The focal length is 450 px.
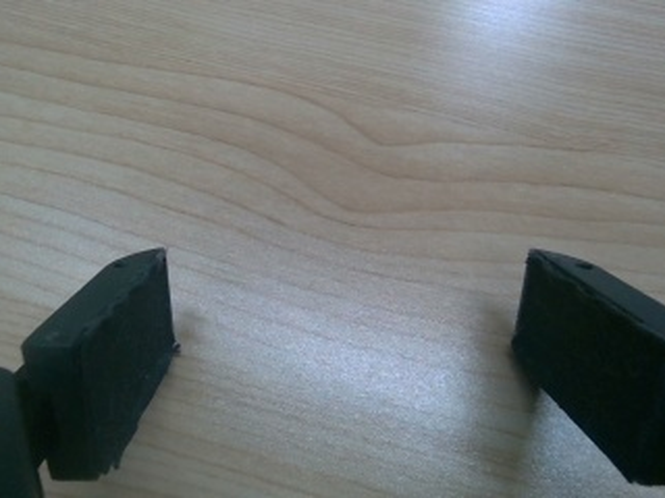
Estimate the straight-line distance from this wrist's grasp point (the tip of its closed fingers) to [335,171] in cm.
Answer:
3.2

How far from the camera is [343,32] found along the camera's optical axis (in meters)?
0.16

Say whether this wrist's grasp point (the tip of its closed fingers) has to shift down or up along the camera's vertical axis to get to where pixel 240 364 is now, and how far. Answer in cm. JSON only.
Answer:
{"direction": "down", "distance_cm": 1.9}

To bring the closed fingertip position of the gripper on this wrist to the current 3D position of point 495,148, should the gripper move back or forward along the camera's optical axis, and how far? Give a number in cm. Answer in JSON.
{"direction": "forward", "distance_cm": 2.1}

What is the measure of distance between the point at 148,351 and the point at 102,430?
1.8 centimetres

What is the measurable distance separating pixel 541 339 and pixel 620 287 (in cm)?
1.6

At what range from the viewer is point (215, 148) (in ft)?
0.42

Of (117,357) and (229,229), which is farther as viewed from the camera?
(229,229)

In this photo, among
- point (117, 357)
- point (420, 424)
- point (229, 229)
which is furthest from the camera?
point (229, 229)

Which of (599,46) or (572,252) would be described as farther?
(599,46)

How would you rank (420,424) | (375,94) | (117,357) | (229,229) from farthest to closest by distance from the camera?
(375,94)
(229,229)
(420,424)
(117,357)

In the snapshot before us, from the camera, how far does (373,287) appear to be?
111 mm

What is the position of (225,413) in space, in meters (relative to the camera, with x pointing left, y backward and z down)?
(0.023, -0.094, 0.035)

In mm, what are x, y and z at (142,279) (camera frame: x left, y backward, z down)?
(32, -74, 5)

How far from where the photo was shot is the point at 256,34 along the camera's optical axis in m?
0.15

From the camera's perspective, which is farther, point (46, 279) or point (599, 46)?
point (599, 46)

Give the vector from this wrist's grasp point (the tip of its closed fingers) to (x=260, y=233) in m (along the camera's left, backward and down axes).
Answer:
(0.020, -0.003, -0.010)

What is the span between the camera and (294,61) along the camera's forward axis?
148 mm

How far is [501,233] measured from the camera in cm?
12.0

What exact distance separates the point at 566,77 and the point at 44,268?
164 mm

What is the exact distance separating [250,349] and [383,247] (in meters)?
0.04

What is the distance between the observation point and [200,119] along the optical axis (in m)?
0.13

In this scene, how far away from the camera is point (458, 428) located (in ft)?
0.32

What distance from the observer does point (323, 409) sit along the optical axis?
0.10 meters

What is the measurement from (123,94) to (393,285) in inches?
4.02

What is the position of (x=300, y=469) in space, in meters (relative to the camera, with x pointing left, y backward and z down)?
(0.007, -0.090, 0.045)

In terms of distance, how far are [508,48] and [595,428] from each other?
0.418 ft
